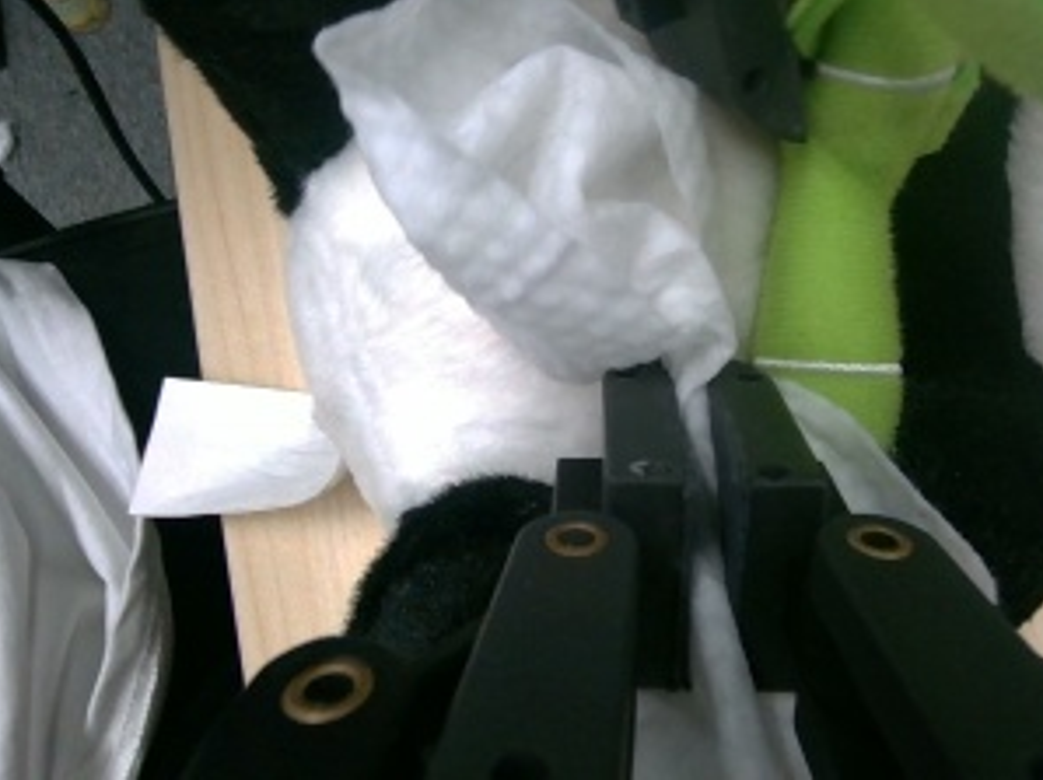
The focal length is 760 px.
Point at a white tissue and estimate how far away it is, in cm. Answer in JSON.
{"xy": [243, 456], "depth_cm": 19.4}
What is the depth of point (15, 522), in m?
0.27
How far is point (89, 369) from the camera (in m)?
0.31
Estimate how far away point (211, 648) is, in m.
0.30
